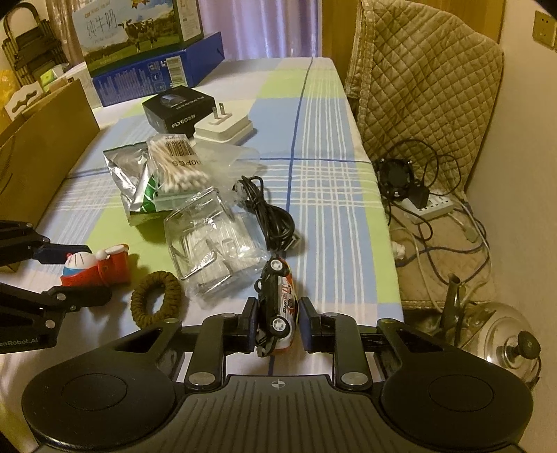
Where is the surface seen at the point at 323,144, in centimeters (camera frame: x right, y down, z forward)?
(5.6, -11.8, 29.9)

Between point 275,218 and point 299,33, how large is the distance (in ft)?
4.473

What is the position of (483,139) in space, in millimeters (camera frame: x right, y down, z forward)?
(606, -300, 545)

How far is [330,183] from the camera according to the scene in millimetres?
259

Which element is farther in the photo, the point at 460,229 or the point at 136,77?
the point at 460,229

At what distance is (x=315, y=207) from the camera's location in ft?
0.786

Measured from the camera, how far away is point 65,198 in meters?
0.291

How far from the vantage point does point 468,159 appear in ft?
1.913

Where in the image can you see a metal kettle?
(501, 335)

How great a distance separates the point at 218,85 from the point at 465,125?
632mm

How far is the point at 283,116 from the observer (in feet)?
1.134

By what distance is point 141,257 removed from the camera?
21.8cm

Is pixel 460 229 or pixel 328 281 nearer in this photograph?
pixel 328 281

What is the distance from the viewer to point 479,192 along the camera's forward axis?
1.954 feet

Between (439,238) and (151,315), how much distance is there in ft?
2.153

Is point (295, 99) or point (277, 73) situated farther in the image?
point (277, 73)

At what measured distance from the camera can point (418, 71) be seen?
1.486ft

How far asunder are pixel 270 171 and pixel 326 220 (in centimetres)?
8.9

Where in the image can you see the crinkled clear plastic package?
[216, 240]
